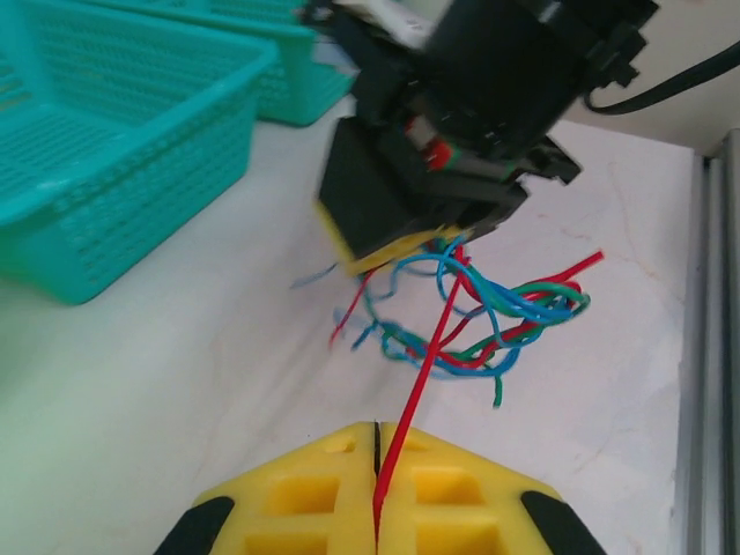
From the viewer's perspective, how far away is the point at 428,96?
0.448 ft

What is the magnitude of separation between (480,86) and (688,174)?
0.38 meters

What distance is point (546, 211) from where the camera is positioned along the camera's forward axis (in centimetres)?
38.2

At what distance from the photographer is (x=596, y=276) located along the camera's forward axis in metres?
0.33

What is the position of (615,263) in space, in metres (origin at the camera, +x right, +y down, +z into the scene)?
(0.184, -0.010, 0.339)

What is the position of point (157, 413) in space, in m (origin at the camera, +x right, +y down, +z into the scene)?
(-0.120, 0.077, 0.254)

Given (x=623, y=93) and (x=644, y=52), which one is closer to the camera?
(x=644, y=52)

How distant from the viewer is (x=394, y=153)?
5.71 inches

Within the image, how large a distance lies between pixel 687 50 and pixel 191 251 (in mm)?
521

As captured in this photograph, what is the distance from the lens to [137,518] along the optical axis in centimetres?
21.6

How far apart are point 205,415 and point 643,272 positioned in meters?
0.31

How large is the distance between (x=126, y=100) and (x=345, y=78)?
0.23m

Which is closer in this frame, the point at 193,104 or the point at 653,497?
the point at 653,497

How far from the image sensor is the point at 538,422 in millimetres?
251

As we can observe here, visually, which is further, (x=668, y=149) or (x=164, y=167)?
(x=668, y=149)

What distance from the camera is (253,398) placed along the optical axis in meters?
0.26

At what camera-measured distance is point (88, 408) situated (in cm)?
25.5

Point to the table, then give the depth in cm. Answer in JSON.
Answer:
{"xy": [175, 383], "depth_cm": 26.7}
